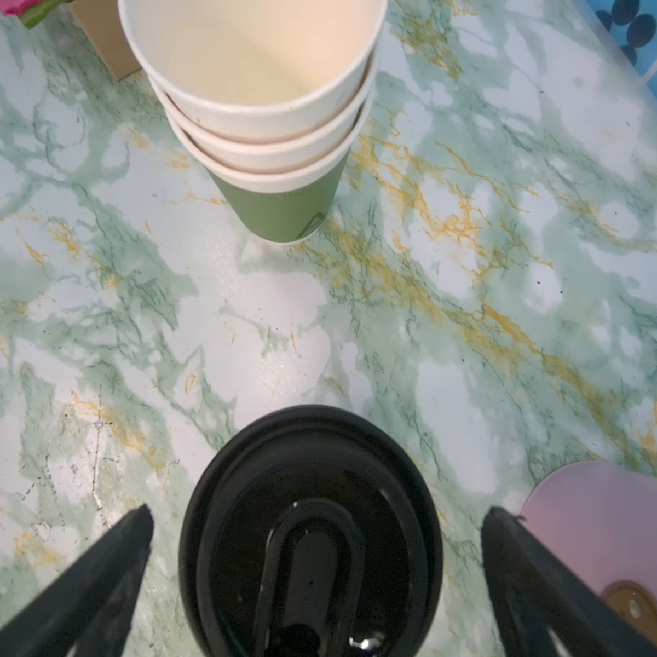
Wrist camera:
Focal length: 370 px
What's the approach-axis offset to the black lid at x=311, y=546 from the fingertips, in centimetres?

0.9 cm forward.

